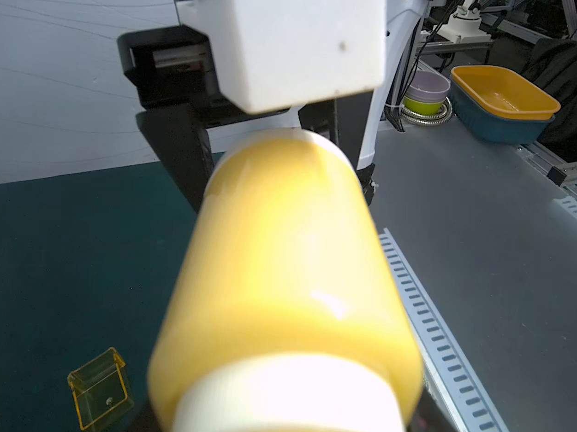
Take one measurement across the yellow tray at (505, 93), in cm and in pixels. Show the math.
True size: about 23.5 cm
Edge pixels: (463, 66), (544, 120)
Size in the image = sqrt((544 - 463)^2 + (120 - 66)^2) = 97 px
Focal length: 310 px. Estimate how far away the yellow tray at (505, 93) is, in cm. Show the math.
Distance = focal length * true size / size in the image = 310 * 23.5 / 97 = 75.1 cm
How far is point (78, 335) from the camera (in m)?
0.39
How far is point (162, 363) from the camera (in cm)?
6.5
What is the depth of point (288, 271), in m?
0.07
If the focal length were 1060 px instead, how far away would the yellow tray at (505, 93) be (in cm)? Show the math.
Distance = focal length * true size / size in the image = 1060 * 23.5 / 97 = 256.8 cm
